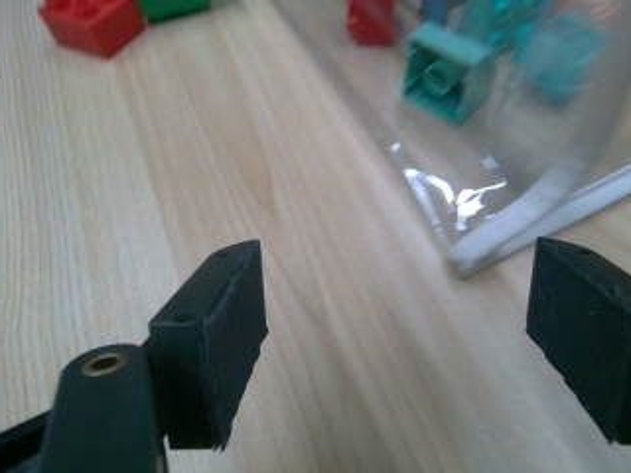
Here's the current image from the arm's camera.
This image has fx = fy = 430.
To make space for a caption beside the teal block at pixel (x=448, y=73), away from the red plastic brick at pixel (x=91, y=24), should the image be padded on the left or right edge?

right

If the red plastic brick at pixel (x=91, y=24) tows the teal block at pixel (x=448, y=73) behind it, which way is the pair heading in the image, left or right?

left

